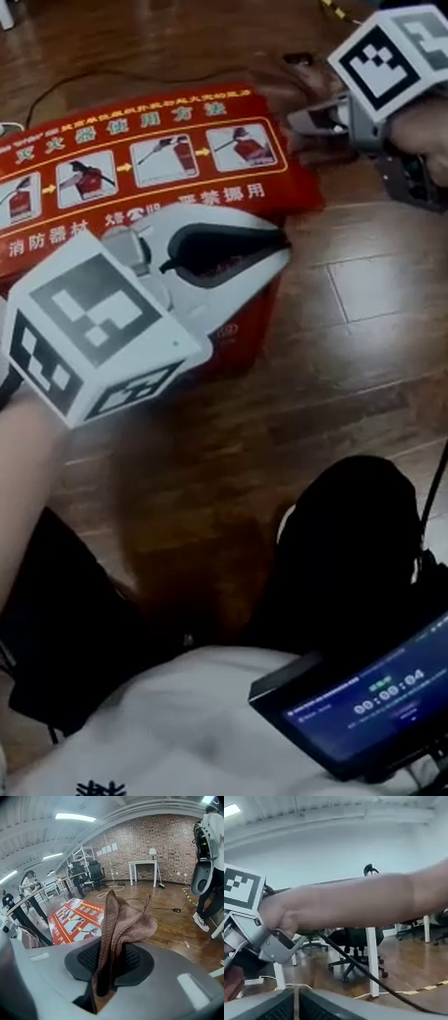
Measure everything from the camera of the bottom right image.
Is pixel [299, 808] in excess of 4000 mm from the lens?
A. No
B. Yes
A
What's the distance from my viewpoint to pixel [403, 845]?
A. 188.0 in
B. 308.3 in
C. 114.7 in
C
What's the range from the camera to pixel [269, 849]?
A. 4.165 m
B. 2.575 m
B
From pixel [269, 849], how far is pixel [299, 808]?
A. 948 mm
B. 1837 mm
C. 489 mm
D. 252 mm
A
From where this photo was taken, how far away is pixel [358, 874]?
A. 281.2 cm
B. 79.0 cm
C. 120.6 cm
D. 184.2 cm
A
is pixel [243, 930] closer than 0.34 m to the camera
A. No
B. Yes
B
